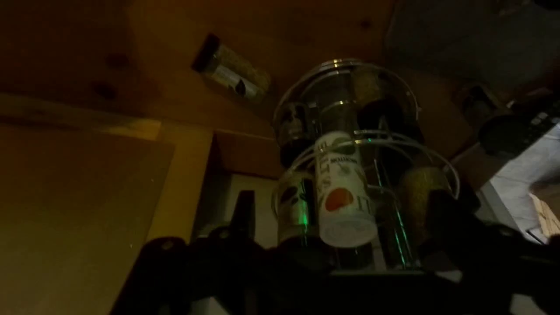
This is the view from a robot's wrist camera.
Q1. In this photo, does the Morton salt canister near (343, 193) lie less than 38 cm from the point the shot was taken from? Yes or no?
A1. Yes.

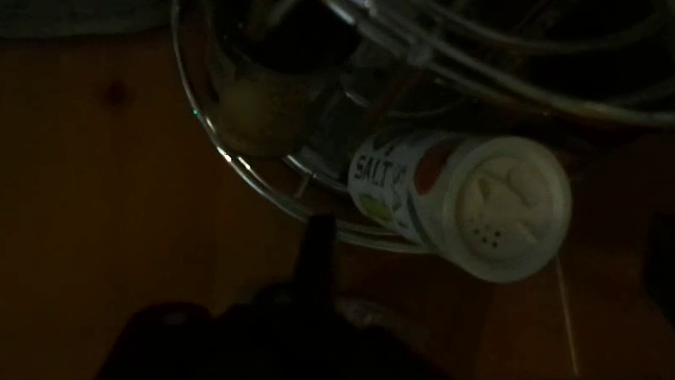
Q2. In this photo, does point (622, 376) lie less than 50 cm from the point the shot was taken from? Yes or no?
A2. Yes.

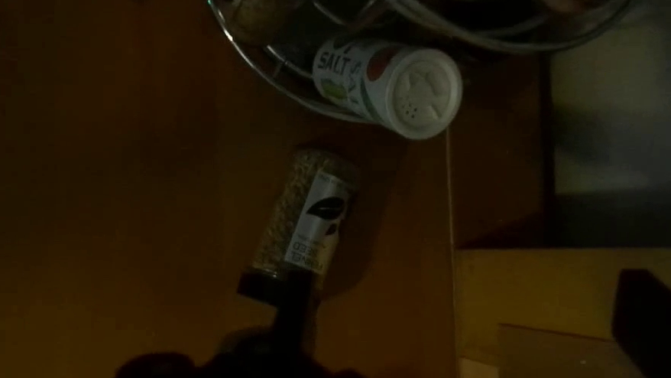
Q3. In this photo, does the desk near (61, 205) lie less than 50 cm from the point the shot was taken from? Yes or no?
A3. Yes.

